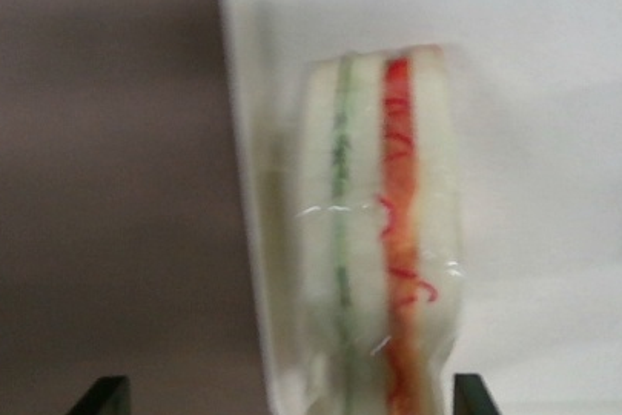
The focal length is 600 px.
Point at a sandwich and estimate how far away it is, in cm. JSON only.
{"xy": [373, 265], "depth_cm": 14.8}
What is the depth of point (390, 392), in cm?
14.9
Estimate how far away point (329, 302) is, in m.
0.149
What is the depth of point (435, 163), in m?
0.159
